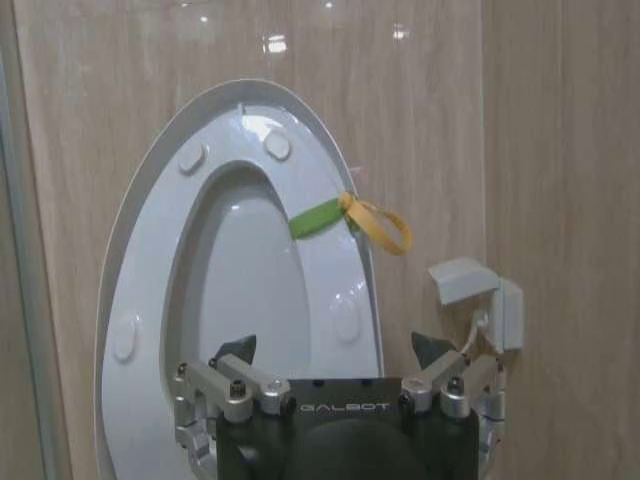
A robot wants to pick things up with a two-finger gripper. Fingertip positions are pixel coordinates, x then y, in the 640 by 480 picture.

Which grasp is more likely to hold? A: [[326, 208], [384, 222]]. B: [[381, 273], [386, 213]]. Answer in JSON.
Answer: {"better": "B", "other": "slips"}

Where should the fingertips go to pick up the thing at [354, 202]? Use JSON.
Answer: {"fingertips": [[349, 239], [357, 189]]}

